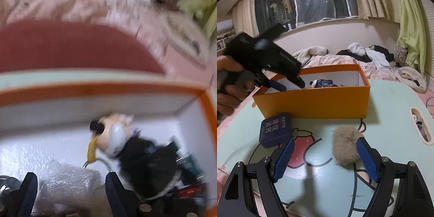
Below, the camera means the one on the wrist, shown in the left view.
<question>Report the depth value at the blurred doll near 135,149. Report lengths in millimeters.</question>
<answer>It's about 131 mm away.</answer>
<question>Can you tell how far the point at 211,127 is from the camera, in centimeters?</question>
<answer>It's roughly 16.2 cm from the lens.</answer>
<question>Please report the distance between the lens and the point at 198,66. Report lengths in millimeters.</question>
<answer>675 mm from the camera.</answer>
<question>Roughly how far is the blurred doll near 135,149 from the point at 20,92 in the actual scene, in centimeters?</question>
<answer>About 9.8 cm, straight-line.</answer>
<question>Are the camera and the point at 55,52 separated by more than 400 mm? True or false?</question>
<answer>False</answer>
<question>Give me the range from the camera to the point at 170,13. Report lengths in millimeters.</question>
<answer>About 715 mm from the camera.</answer>
